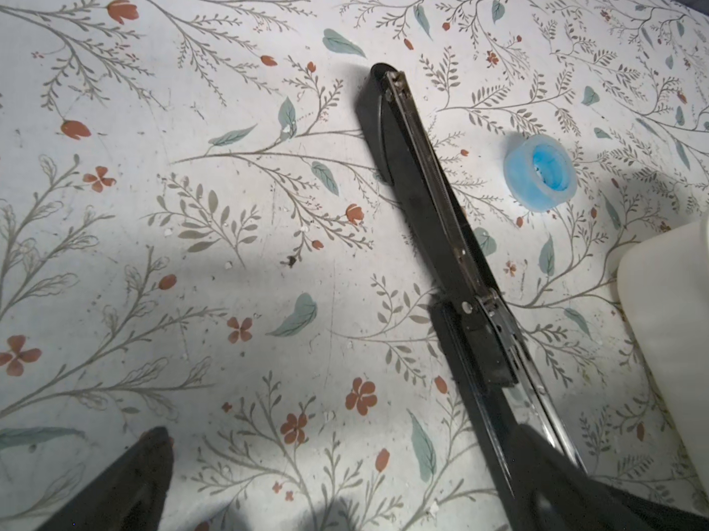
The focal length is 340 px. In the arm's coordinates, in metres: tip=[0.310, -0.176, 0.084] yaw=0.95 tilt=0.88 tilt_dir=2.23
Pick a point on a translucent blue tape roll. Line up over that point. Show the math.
Translucent blue tape roll: at (539, 172)
Going straight down, the gripper lands at: (285, 424)
Error right in the image ~ 0.181 m
Error up in the image ~ 0.155 m
Image right, in the arm's axes = (cos(yaw), sin(yaw)) = (cos(0.95), sin(0.95)) = (0.582, 0.813)
Image up, in the arm's axes = (-sin(yaw), cos(yaw)) = (-0.813, 0.582)
Move = error right * image right + error up * image up = 0.181 * (0.582, 0.813) + 0.155 * (-0.813, 0.582) = (-0.021, 0.237) m
Goal = tip + move = (0.310, -0.176) + (-0.021, 0.237) = (0.289, 0.061) m
Distance to move = sqrt((-0.021)**2 + 0.237**2) = 0.238 m
Already lined up (within 0.02 m)? 0.238 >= 0.02, so no
